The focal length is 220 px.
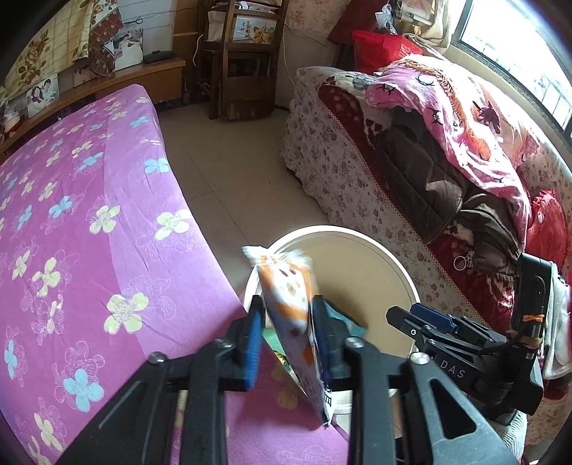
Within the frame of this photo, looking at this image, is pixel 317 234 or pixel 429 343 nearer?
pixel 429 343

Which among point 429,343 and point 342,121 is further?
point 342,121

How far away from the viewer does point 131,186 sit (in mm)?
196

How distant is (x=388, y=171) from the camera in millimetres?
455

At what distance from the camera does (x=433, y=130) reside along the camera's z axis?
36.0cm

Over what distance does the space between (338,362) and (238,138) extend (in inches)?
46.95

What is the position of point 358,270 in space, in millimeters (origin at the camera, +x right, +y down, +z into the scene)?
(128, 44, 373)

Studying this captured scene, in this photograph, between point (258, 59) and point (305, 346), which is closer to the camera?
point (305, 346)

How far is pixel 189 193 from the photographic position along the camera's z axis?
2.554 ft

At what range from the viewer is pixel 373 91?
0.39m

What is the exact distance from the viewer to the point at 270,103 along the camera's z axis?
1.18 meters

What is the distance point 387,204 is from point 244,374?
0.57 m

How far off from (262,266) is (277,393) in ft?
0.30

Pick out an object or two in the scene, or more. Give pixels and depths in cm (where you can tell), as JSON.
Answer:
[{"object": "wooden chair", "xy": [243, 60], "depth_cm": 98.3}, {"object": "purple flowered cover", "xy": [89, 233]}, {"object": "cream trash bin", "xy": [400, 271], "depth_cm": 31.5}, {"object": "floral sofa", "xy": [350, 185], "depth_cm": 63.3}]

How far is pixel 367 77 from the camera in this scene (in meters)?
0.50

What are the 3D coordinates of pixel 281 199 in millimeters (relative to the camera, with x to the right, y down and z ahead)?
(-14, -181, 850)

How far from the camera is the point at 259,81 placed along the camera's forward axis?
1.02 metres

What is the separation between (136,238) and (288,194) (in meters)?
0.75
